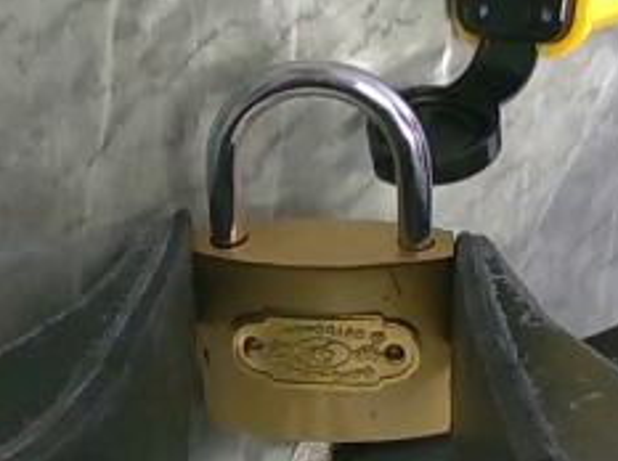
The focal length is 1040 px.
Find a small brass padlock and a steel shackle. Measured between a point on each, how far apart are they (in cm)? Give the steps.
Small brass padlock: at (322, 316), depth ≈ 13.9 cm
Steel shackle: at (340, 83), depth ≈ 13.7 cm
Gap across the image ≈ 3.1 cm
Depth gap = 13.9 − 13.7 = 0.2 cm
Straight-line distance = √(gap across the image² + depth gap²) = √(3.1² + 0.2²) = 3.1 cm
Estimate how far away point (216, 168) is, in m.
0.143
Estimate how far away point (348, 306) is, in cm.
13.9
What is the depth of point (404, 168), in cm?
13.9
